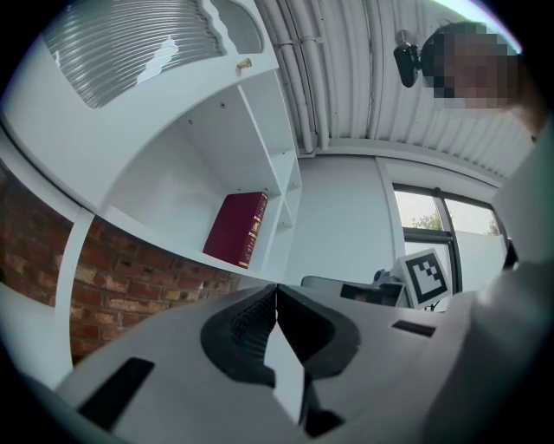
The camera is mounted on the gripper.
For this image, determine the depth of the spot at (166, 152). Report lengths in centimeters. 28 cm
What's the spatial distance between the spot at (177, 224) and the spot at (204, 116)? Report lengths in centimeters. 32 cm
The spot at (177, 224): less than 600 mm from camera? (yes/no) Yes
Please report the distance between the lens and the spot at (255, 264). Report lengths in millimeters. 408 mm
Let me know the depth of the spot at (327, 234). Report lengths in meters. 1.03 m
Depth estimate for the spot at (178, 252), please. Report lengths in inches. 6 in
